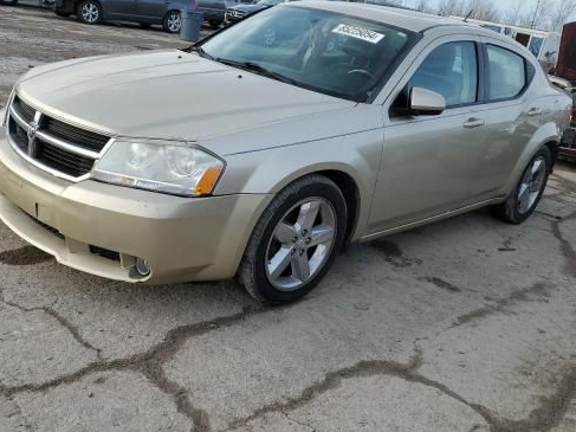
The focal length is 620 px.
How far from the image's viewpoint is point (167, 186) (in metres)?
2.86

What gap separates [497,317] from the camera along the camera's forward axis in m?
3.89

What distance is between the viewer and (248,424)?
2.56m

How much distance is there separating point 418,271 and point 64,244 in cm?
239

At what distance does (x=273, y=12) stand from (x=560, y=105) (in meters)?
2.88

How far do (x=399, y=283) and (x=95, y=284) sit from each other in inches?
75.8

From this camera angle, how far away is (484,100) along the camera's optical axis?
181 inches

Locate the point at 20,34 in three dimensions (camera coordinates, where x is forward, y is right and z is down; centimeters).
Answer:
(1286, -550, -372)

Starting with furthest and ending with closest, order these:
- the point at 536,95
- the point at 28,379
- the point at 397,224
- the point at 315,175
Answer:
the point at 536,95 → the point at 397,224 → the point at 315,175 → the point at 28,379

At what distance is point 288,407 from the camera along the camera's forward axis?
2.70 metres

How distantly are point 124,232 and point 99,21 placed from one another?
1727 cm

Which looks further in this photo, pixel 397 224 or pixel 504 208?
pixel 504 208

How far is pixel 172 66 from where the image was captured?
392 centimetres

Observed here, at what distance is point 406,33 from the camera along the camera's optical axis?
13.4ft

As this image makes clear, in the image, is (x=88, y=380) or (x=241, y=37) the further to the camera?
(x=241, y=37)

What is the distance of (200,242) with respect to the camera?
2949 millimetres

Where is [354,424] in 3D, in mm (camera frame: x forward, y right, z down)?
(2668, 284, 892)

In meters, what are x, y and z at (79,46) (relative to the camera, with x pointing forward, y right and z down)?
(12.65, -4.21, -3.42)

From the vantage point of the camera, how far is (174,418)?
2.52 m

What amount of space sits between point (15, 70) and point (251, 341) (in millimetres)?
7540

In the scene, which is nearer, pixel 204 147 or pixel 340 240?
pixel 204 147

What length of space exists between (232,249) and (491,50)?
2898mm

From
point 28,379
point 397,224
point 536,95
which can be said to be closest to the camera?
point 28,379
